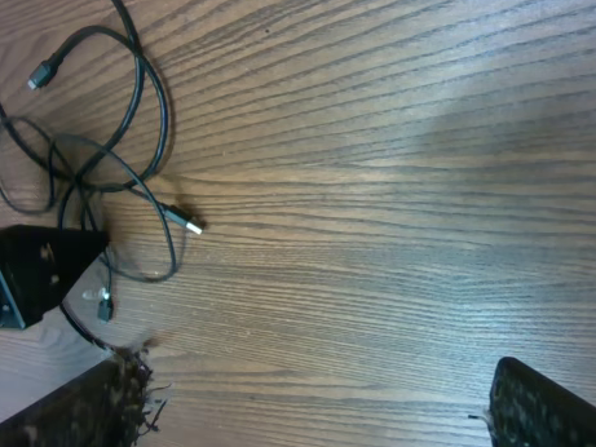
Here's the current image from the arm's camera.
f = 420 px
Question: camera to the surface at (62, 237) distance pls
Answer: I'd say 32.9 centimeters.

Question: camera to the surface at (283, 310) distance pls
Answer: I'd say 31.9 centimeters.

Question: camera to the surface at (420, 75) distance pls
Answer: I'd say 22.1 centimeters.

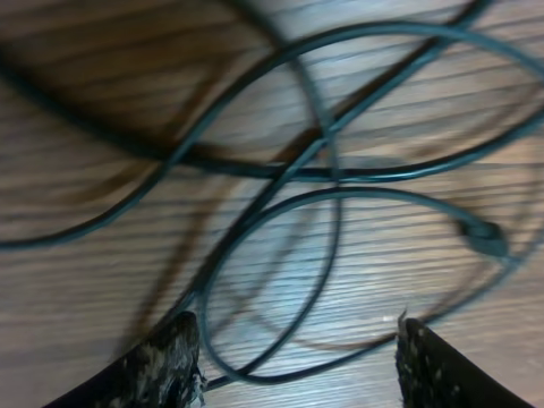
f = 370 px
Question: camera to the surface at (116, 124) distance pls
Answer: I'd say 11.6 centimeters.

Question: camera to the surface at (86, 315) distance pls
Answer: I'd say 14.8 centimeters.

Question: camera to the surface at (272, 302) distance pls
Answer: I'd say 15.2 centimeters.

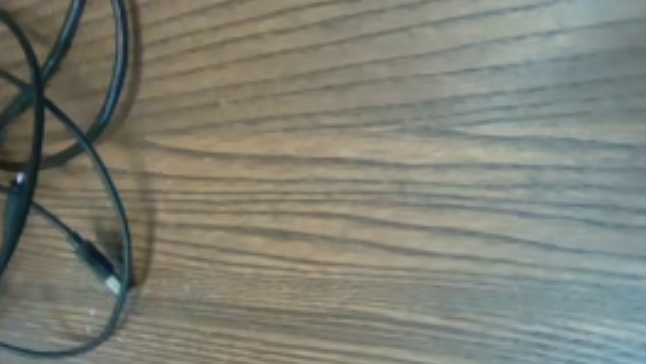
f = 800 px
Question: camera to the surface at (52, 237) distance pls
Answer: I'd say 38.4 centimeters.

Question: camera to the surface at (330, 156) distance pls
Answer: I'd say 29.4 centimeters.

Question: camera to the surface at (546, 232) distance pls
Answer: I'd say 26.0 centimeters.

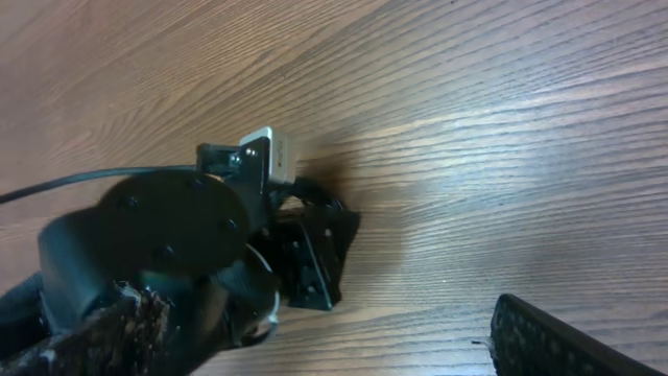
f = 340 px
Question: camera to the surface at (494, 144) distance pls
Answer: I'd say 27.2 centimeters.

Question: camera to the surface at (388, 81) distance pls
Answer: I'd say 31.3 centimeters.

Question: camera to the surface at (112, 255) distance pls
Answer: I'd say 11.2 centimeters.

